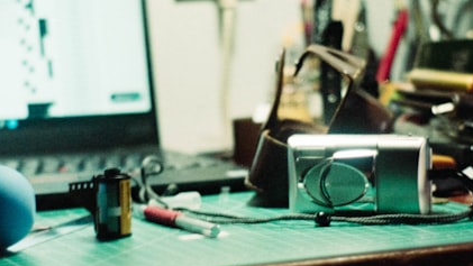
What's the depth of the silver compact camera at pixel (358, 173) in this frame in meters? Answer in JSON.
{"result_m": 1.018}
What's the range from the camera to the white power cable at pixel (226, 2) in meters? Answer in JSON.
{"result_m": 1.451}
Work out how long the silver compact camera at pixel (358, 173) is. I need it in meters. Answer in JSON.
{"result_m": 0.095}
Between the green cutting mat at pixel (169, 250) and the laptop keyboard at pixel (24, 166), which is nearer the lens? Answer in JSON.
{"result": "green cutting mat"}
